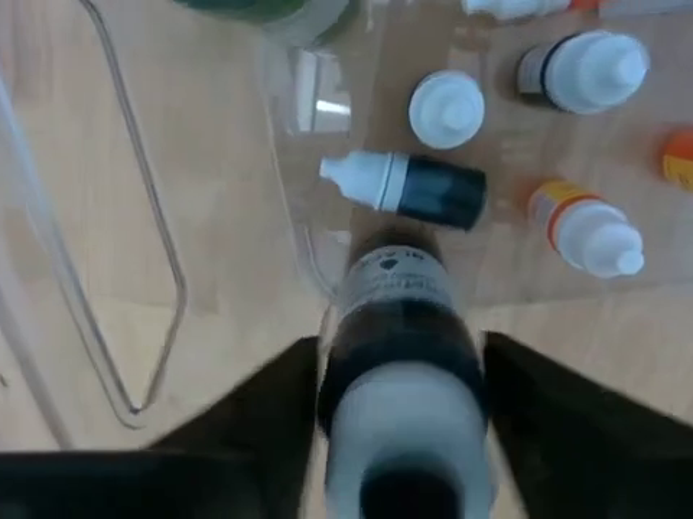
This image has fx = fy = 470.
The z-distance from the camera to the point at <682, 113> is 14.1 cm.
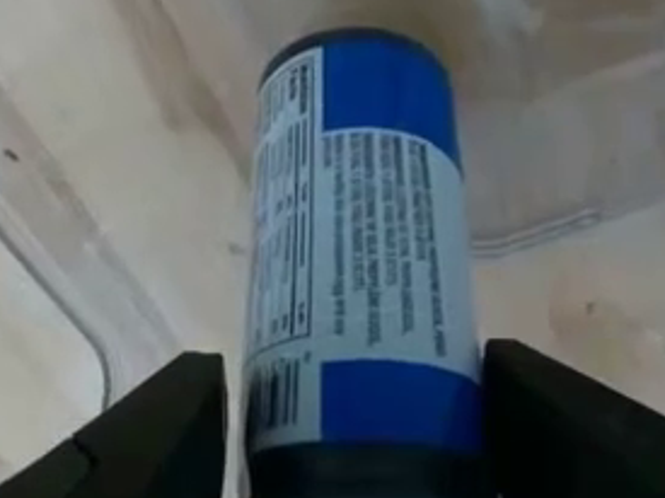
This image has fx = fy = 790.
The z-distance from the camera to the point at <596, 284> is 16.6 cm.
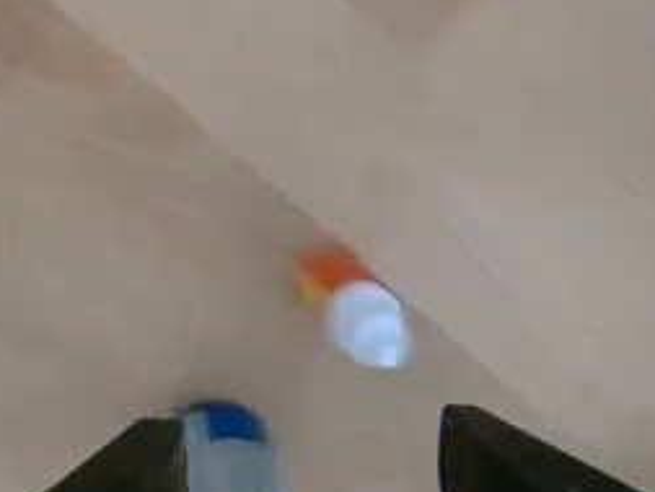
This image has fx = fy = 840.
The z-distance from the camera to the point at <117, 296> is 22.4 cm.
